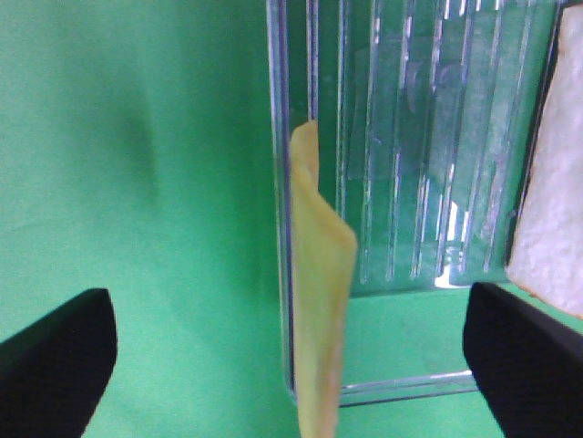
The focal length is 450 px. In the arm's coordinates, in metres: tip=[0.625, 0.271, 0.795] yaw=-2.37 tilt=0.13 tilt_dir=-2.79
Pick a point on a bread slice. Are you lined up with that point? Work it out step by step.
Bread slice: at (545, 266)
Where the gripper would land: (289, 317)
Gap right in the picture ≈ 0.104 m
Gap up in the picture ≈ -0.013 m (measured in the arm's xy plane; from this camera angle, the point appears above the landing spot)
Picture right, in the arm's axes = (cos(yaw), sin(yaw)) = (cos(-2.37), sin(-2.37)) = (-0.717, -0.697)
Picture up, in the arm's axes = (-sin(yaw), cos(yaw)) = (0.697, -0.717)
Move = gap right * picture right + gap up * picture up = 0.104 * (-0.717, -0.697) + (-0.013) * (0.697, -0.717) = (-0.084, -0.063) m
Goal = tip + move = (0.625, 0.271) + (-0.084, -0.063) = (0.541, 0.208) m
Length of the move = sqrt((-0.084)^2 + (-0.063)^2) = 0.105 m
Lined up (within 0.02 m)? 0.105 >= 0.02, so no
